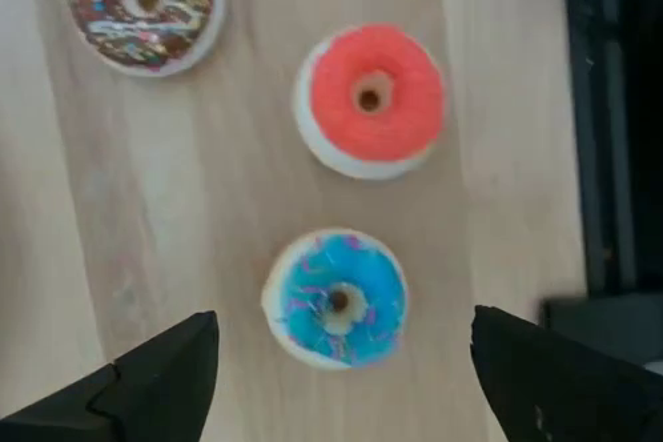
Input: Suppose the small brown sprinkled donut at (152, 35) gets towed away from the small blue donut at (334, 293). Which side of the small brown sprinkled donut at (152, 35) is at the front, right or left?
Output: Left
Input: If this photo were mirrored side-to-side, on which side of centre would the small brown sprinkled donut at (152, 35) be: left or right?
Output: Right
